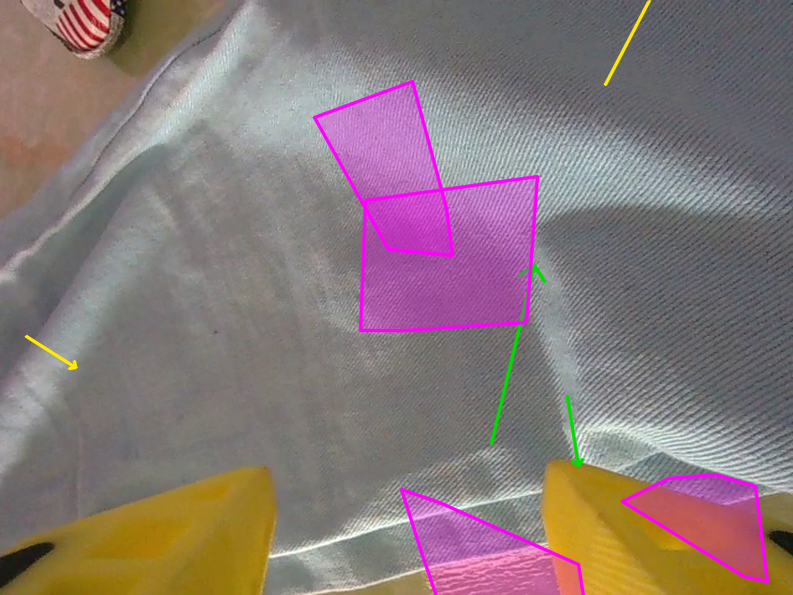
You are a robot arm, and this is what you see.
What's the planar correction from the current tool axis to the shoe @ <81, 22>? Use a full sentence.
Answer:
Lining the jaws up with the shoe @ <81, 22> requires a translation of 160 millimeters left and 97 millimeters up.
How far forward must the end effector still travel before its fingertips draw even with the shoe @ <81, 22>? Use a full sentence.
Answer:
Moving straight along its axis, the tool tip reaches the level of the shoe @ <81, 22> after 203 millimeters.
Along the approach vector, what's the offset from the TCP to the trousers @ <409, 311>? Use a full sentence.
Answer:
In the gripper's forward direction, the gap from the tips to the trousers @ <409, 311> measures 96 millimeters.
